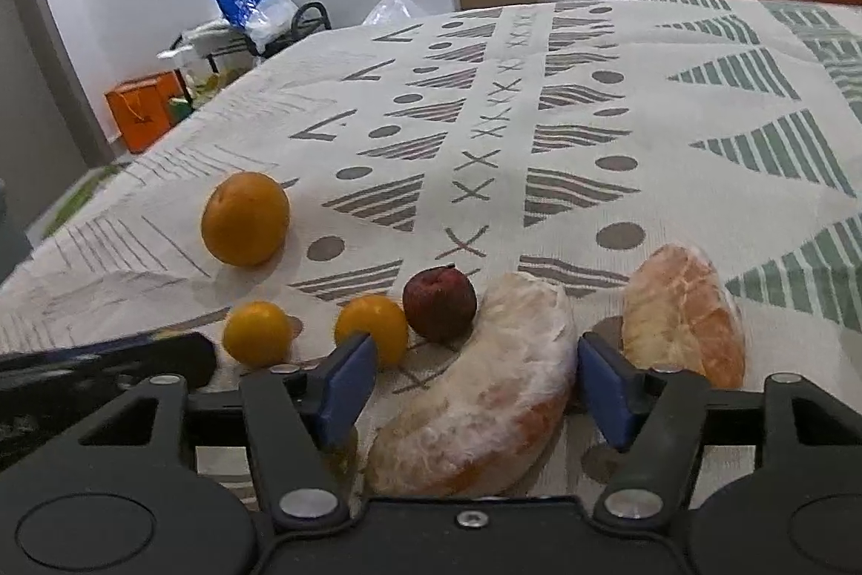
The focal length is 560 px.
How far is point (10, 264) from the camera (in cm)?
112.2
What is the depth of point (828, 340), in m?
0.146
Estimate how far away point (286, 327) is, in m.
0.187
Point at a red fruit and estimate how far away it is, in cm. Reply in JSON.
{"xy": [438, 299], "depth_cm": 17.3}
